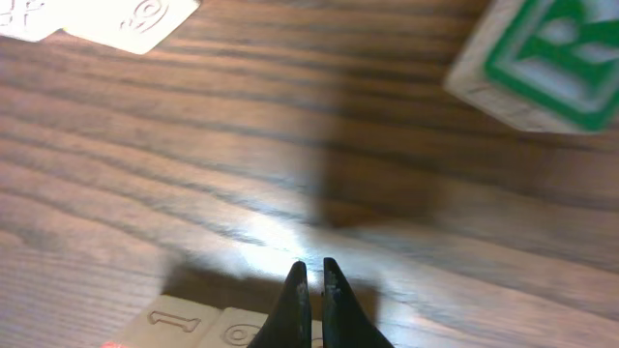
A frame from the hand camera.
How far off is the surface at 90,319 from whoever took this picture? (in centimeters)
approx. 14.1cm

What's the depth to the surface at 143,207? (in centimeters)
approx. 12.7cm

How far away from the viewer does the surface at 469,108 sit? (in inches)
approx. 3.9in

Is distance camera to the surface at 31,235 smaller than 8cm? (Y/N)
N

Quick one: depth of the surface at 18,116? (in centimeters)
approx. 13.1cm

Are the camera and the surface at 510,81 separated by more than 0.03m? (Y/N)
Y

